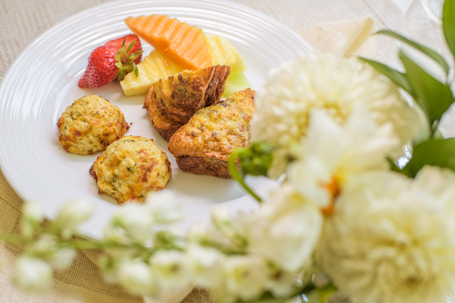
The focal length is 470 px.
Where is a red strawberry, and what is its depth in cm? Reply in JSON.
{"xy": [112, 62], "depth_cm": 35.0}
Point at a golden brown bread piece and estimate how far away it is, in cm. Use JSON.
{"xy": [214, 135], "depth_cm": 30.6}
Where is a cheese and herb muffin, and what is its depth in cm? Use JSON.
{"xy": [132, 169], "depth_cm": 29.1}
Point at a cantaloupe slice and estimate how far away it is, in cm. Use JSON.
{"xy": [173, 40], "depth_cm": 35.6}
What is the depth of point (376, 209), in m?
0.165
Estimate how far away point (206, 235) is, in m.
0.175
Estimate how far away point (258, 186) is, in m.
0.306
